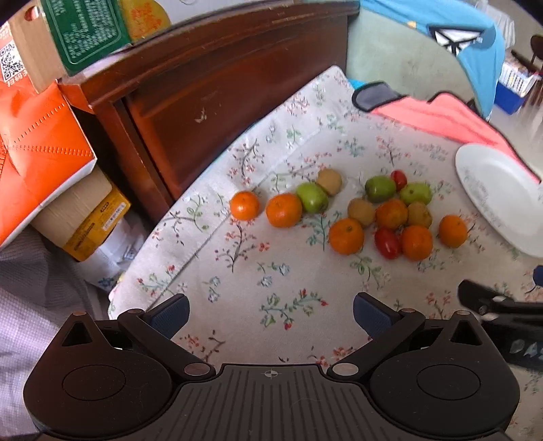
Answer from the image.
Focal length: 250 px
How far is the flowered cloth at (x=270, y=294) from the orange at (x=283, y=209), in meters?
approximately 0.08 m

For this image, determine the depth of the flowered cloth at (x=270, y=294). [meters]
approximately 0.21 m

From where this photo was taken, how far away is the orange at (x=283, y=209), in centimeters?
approximately 23 cm

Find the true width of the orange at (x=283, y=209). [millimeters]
approximately 34 mm

